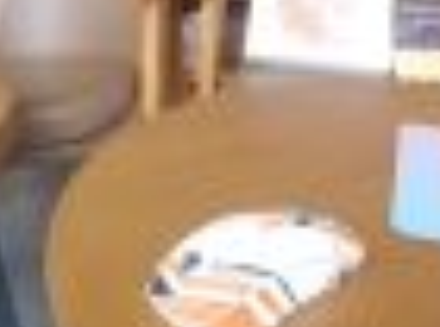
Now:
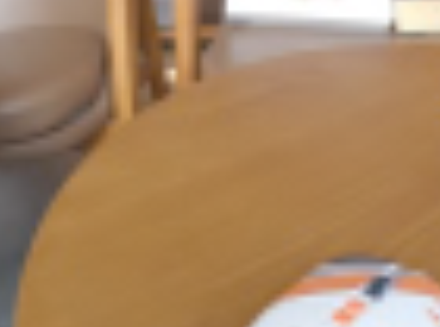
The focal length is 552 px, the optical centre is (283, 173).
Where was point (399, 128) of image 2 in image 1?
[354, 136]
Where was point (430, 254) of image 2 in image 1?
[351, 211]
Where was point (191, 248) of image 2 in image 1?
[180, 195]
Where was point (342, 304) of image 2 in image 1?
[265, 212]
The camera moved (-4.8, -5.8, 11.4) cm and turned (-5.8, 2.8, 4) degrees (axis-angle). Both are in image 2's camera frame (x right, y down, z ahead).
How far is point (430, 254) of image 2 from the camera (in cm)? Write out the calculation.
Match in image 1: (351, 211)
Lens distortion: too large to triangulate
Estimated depth ≈ 27.9 cm
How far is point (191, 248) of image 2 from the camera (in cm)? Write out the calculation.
Match in image 1: (180, 195)
Lens distortion: small
With the camera's turn undone = (180, 195) rotated by (5.8, -2.8, -4) degrees = (152, 147)
Parallax in y = 147 - 248 = -101 px
Pixels from centre = 147 - 173 = -26 px
Depth = (focal length · move down - pixels from centre · move ahead) / parallax = (552 · (-5.8) - (-26) · 11.4) / (-101) = (-3201.6 - (-296.4)) / (-101) = -2905.2 / (-101) = 28.8 cm
